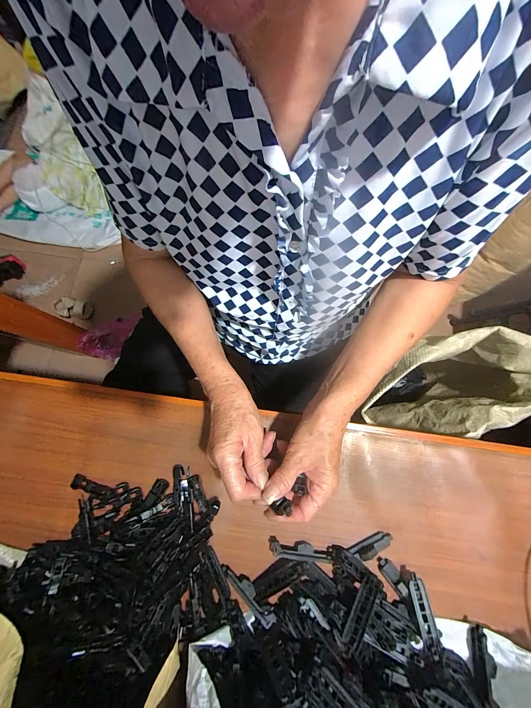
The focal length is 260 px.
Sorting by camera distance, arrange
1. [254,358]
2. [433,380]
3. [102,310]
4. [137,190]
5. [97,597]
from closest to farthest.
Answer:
[137,190] → [97,597] → [254,358] → [433,380] → [102,310]

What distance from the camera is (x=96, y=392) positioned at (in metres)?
0.363

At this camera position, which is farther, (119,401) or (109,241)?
(109,241)

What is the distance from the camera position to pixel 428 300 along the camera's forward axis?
299 mm

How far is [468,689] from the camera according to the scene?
0.276 meters

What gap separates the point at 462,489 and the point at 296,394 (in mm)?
268

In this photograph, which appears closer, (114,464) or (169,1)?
(169,1)

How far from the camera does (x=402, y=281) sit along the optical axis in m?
0.314

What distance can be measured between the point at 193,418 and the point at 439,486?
0.334m

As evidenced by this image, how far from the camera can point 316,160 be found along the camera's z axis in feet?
0.573

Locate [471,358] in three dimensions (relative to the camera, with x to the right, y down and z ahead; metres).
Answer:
(0.505, 0.011, 0.641)

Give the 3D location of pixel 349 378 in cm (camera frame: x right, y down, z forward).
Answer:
(9.2, 2.7, 28.7)

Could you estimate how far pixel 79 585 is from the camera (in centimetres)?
28.9

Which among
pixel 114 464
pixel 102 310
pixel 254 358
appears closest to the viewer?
pixel 114 464

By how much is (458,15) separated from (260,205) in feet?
0.460

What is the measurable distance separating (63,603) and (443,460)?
47.4cm

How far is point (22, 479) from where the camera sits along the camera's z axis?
1.114 ft

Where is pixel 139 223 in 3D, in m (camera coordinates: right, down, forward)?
(-0.138, -0.143, 0.286)

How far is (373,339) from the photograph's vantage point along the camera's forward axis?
0.302 m

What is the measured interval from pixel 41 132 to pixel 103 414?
1431 mm

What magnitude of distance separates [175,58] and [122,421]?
361 mm

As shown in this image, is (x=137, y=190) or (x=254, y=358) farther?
(x=254, y=358)

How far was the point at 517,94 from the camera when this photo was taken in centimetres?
14.9
